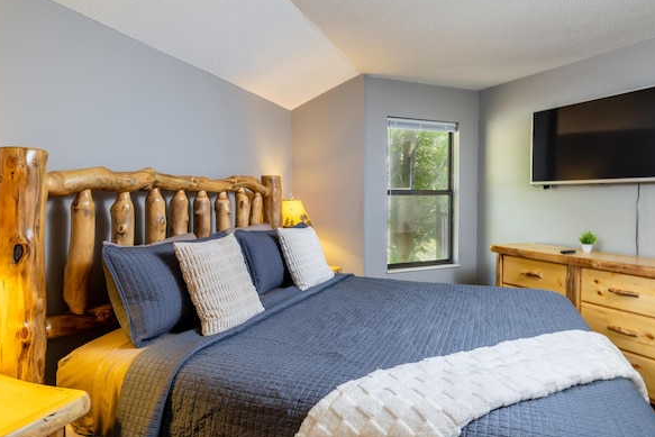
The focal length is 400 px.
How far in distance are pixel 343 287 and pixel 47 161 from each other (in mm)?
1595

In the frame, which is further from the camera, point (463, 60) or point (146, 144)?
point (463, 60)

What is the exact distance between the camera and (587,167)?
9.56 ft

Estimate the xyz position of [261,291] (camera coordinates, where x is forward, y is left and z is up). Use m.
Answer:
(2.09, 0.35, -0.38)

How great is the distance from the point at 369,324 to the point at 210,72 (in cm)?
188

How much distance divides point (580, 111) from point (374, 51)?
5.21 feet

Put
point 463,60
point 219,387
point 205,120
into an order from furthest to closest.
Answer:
point 463,60 → point 205,120 → point 219,387

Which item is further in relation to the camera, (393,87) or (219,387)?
(393,87)

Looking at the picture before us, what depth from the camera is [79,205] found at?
5.40 ft

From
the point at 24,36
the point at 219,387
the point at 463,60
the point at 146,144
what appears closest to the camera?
the point at 219,387

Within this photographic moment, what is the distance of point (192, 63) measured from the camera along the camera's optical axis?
7.84 feet

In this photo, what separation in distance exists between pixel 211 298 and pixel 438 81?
114 inches

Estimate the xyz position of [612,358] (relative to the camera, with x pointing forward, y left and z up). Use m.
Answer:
(1.27, -0.91, -0.45)

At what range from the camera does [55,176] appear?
1549mm

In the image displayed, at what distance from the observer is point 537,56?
295cm

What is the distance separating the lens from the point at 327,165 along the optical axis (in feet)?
11.6

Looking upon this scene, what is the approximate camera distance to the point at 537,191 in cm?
338

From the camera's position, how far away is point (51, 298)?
5.37 ft

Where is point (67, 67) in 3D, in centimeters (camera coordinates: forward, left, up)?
(170, 111, 64)

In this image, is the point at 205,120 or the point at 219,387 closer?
the point at 219,387

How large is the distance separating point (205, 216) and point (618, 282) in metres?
2.53

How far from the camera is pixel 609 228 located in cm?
287

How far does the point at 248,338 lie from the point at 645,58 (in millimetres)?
3051
